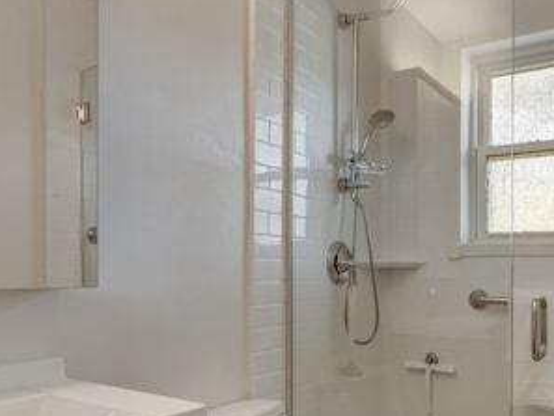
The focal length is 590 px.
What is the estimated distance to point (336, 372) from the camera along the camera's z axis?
2198 millimetres

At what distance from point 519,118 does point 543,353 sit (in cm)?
93

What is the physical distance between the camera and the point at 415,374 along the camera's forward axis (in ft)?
7.17

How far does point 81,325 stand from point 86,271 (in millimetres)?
138

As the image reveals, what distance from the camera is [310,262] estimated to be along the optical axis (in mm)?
2138

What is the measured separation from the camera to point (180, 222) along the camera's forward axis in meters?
1.69

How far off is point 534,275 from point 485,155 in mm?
503

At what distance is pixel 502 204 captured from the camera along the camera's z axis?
86.0 inches

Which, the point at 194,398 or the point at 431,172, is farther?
the point at 431,172

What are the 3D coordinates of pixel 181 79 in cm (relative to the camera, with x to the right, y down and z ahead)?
(-26, -36, 176)

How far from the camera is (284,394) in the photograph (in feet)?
6.61

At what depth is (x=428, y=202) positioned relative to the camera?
2.23 metres

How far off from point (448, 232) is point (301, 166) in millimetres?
613

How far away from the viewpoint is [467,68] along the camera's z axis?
2252 millimetres

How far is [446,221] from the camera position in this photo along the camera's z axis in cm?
220

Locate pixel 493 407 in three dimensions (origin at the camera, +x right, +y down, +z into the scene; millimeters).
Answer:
(783, 720, 1977)

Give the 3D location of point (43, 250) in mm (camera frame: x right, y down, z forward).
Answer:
(-493, 98, 1334)

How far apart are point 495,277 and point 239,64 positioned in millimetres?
1164

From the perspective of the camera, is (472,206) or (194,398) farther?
(472,206)

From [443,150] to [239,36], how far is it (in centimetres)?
86

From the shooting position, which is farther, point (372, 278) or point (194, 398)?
point (372, 278)
